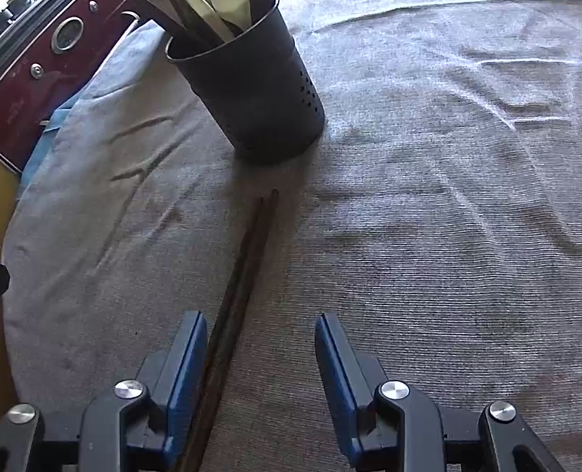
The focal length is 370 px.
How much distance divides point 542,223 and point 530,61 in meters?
0.151

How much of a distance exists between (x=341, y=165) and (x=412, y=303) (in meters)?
0.105

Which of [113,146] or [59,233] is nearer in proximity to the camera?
[59,233]

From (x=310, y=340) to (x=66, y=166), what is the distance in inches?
15.13

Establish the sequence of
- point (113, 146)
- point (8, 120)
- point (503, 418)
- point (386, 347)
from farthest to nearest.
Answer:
1. point (8, 120)
2. point (113, 146)
3. point (386, 347)
4. point (503, 418)

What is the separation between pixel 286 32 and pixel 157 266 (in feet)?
0.602

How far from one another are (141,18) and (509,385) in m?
0.956

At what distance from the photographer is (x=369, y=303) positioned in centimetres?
18.9

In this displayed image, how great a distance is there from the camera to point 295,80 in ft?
0.720

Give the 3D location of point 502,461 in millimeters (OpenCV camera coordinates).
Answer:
(45, 46, 56)

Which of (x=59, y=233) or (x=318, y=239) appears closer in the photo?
(x=318, y=239)

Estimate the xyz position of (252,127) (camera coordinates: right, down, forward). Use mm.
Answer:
(-25, -71, 232)

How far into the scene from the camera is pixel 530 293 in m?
0.158

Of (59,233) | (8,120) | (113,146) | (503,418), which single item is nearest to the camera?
(503,418)

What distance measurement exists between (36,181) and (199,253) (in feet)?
1.091

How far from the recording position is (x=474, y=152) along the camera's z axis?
0.688 ft

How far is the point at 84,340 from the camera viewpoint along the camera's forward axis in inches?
9.62

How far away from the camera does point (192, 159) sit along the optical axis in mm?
300

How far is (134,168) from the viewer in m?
0.327

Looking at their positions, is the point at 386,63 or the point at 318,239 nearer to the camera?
the point at 318,239

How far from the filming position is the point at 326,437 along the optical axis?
0.527 feet

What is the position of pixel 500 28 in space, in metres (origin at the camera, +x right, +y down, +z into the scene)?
(0.195, -0.183, 0.254)

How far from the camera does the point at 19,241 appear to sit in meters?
0.354
